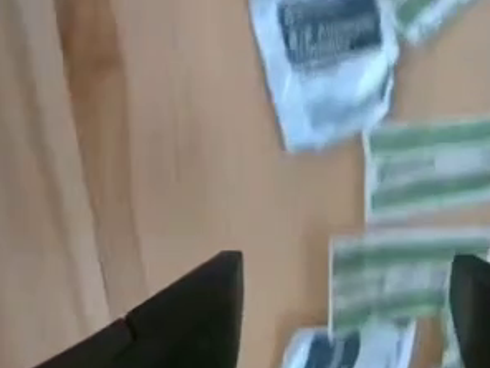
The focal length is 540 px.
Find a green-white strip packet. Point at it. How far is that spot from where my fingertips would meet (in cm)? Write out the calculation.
Where the fingertips would meet: at (354, 287), depth ~ 11.0 cm
Green-white strip packet: at (442, 164), depth ~ 20.3 cm
Ahead = object depth - fingertip depth = 20.3 - 11.0 = 9.3 cm
Right of the fingertips ~ 4.2 cm
Down from the fingertips ~ -3.0 cm
Total distance = sqrt(ahead**2 + right**2 + down**2) = sqrt(9.3**2 + 4.2**2 + (-3.0)**2) = 10.6 cm
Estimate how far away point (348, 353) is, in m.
0.20
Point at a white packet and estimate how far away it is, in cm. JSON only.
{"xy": [325, 33], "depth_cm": 17.1}
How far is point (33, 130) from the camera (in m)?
0.14
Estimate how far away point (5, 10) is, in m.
0.14
